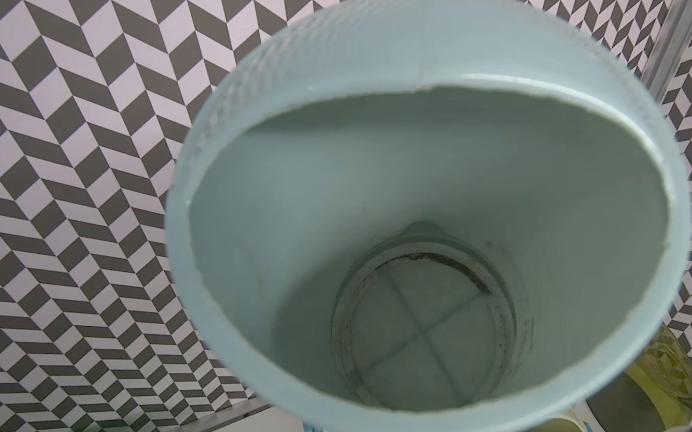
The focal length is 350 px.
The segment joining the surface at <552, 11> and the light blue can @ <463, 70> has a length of 525 millimeters.
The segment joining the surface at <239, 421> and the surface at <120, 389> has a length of 168 millimeters.
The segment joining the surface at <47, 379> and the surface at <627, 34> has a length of 925 millimeters.
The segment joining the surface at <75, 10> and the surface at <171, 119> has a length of 96 millimeters.
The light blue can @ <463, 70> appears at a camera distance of 46 millimeters.
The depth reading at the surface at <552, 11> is 439 millimeters.
